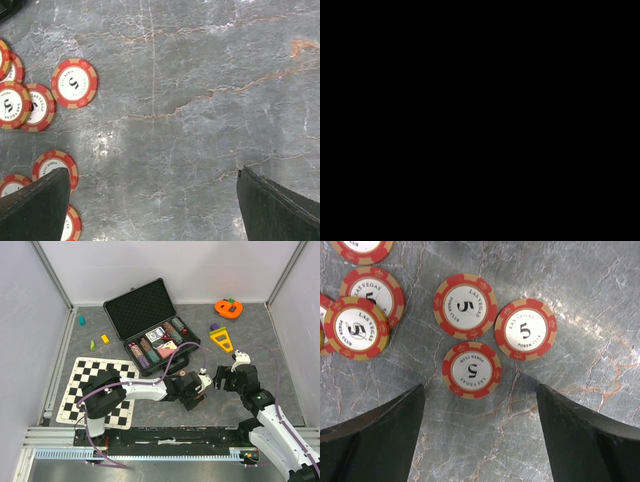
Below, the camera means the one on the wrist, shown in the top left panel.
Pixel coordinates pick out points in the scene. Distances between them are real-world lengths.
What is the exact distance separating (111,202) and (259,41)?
0.16m

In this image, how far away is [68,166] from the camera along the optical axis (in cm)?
24.0

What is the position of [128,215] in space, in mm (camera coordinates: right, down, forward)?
(-25, 73, 232)

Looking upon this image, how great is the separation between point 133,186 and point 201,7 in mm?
144

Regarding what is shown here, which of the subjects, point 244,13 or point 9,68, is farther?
point 9,68

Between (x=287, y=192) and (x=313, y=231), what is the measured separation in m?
0.03

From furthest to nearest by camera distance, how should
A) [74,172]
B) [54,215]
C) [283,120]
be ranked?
[74,172] > [283,120] > [54,215]

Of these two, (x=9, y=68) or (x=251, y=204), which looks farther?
(x=9, y=68)

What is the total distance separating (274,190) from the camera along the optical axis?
0.356 feet

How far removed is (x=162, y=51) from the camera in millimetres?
235

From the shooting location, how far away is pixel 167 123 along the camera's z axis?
0.23 meters

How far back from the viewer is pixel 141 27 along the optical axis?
239 millimetres

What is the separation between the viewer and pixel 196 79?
0.750 ft

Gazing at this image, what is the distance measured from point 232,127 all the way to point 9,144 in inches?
7.24

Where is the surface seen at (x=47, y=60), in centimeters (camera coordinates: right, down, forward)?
(-9.2, -4.9, 25.2)

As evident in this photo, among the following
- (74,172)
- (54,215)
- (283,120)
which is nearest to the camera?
(54,215)

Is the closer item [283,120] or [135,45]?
[283,120]

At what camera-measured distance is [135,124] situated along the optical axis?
235 millimetres

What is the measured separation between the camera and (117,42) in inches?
9.53

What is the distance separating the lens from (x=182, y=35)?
0.764 feet

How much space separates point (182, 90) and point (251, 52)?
0.185ft

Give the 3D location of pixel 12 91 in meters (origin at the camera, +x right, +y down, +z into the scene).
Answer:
(-0.121, -0.023, 0.250)

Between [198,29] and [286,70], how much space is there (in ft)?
0.23
